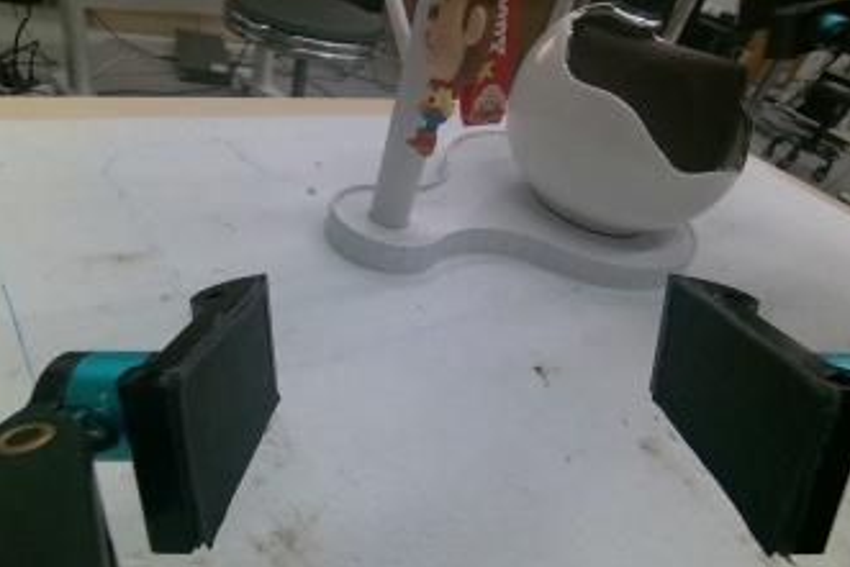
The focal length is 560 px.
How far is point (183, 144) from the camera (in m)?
0.31
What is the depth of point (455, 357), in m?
0.23
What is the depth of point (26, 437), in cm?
6.2
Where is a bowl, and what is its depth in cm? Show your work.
Position in the image: (604, 170)
Edge pixels: (578, 224), (669, 42)
Span in the image = sqrt((669 - 578)^2 + (224 - 42)^2) = 203 px
Real span: about 10.9 cm
Distance from the camera = focal length * real span / span in the image = 560 * 10.9 / 203 = 30.1 cm
